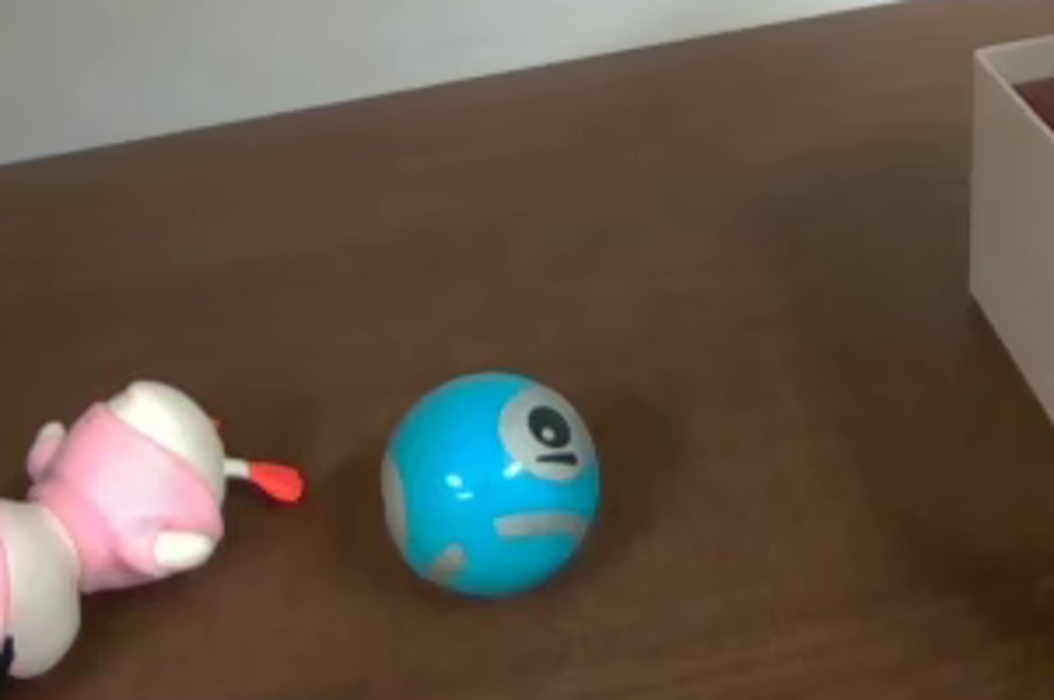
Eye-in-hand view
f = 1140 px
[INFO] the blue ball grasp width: 0.06 metres
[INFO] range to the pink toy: 0.32 metres
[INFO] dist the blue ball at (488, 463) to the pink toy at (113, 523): 0.12 metres
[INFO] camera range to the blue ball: 0.29 metres
